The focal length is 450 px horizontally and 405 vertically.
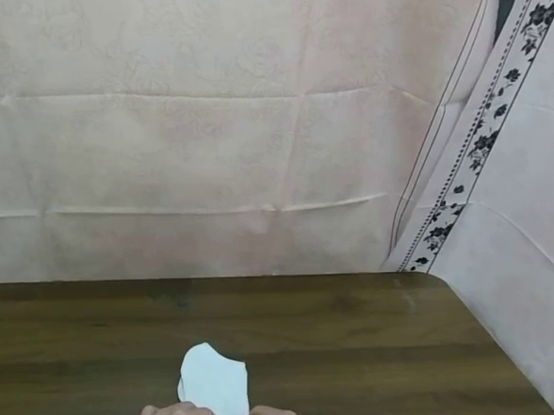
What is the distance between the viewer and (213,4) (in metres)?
0.462

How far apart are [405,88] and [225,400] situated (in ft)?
1.606

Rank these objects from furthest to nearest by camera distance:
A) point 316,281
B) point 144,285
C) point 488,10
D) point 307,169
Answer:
point 316,281
point 144,285
point 307,169
point 488,10

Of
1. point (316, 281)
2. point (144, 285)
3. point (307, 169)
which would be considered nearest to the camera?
point (307, 169)

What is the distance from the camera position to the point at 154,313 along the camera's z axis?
0.665 metres

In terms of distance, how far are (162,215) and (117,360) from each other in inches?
9.06

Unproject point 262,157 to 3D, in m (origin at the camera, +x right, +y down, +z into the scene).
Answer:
(-0.020, -0.075, 0.606)

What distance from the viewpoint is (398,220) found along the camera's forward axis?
0.775 m

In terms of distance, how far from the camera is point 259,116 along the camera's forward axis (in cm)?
56.1

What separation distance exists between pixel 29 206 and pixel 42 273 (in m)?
0.154

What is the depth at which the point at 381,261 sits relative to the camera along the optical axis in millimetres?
826

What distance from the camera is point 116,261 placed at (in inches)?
27.10

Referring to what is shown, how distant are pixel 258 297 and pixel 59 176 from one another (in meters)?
0.374

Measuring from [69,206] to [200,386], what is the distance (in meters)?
0.321

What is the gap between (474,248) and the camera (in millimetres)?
784

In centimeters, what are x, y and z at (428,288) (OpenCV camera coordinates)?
(25.3, 15.4, 82.7)

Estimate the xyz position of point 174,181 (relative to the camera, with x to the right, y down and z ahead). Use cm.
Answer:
(-14.0, -4.0, 59.6)

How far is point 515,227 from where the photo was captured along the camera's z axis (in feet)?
2.317

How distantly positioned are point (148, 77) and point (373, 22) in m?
0.278

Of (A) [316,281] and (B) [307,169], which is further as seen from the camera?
(A) [316,281]

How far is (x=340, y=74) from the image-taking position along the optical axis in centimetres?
57.7

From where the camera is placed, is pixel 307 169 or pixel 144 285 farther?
pixel 144 285

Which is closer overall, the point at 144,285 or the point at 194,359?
the point at 194,359
